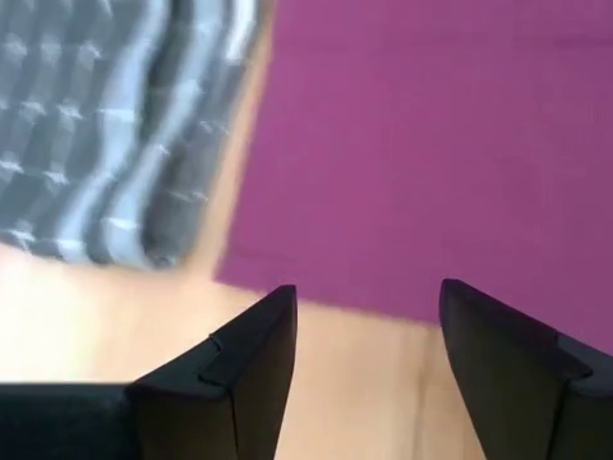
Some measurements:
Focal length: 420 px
Query: Which way is the grey cloth at (79, 88) from the hand, and how far along each of the hand's axes (inches)? Format: JSON Count right and down and forward as positive.
Result: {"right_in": -5.6, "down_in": -2.1, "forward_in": 5.2}
